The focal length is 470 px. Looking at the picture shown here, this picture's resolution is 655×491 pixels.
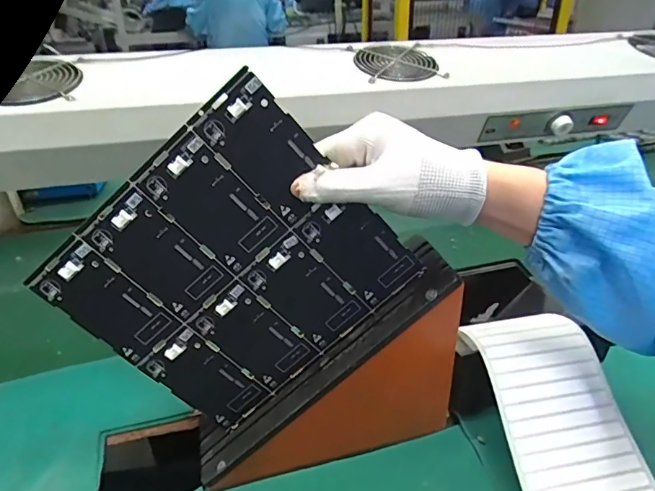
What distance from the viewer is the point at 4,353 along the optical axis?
1.837 ft

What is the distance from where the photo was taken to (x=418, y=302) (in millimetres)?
373

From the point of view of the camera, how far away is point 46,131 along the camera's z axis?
522mm

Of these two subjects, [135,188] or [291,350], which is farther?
[291,350]

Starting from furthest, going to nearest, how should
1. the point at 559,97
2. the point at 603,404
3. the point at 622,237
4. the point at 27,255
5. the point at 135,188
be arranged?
the point at 27,255, the point at 559,97, the point at 603,404, the point at 135,188, the point at 622,237

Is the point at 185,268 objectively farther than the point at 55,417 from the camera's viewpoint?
No

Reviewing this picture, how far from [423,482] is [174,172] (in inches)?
13.01

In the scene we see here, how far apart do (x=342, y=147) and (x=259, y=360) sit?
191 mm

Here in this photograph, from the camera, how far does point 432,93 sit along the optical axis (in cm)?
59.9

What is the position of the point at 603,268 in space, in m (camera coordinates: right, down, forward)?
(0.185, 0.016, 0.315)

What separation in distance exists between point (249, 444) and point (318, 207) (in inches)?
8.30

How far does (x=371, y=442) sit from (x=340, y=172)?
0.299 meters

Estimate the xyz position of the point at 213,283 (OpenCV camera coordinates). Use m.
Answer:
(-0.089, 0.029, 0.364)

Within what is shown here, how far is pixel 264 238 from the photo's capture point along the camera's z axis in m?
0.356

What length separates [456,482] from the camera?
0.411 meters

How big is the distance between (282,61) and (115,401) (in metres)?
0.468

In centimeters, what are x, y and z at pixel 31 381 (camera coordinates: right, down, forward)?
(-32.5, 14.9, 51.5)

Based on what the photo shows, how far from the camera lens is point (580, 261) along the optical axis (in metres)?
0.318

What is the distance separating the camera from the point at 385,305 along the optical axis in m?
0.391

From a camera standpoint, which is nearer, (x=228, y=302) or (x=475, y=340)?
(x=228, y=302)

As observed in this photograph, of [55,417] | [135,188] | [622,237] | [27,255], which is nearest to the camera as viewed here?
[622,237]

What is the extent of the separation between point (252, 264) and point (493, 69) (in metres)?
0.586

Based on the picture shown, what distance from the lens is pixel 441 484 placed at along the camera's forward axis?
40.9cm
